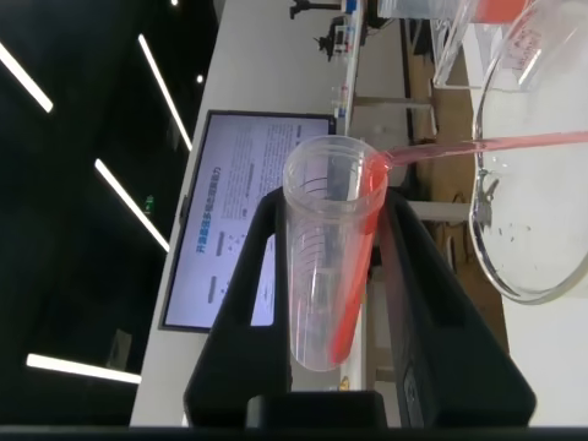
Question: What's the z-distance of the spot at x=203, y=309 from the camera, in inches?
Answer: 115.2

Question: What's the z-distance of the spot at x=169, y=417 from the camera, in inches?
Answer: 116.9

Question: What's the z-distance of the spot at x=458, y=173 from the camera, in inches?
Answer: 98.6

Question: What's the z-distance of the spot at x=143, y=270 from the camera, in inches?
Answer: 185.1

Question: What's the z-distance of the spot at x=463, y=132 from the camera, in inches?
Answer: 96.2

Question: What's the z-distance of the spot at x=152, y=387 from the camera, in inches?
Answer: 121.2

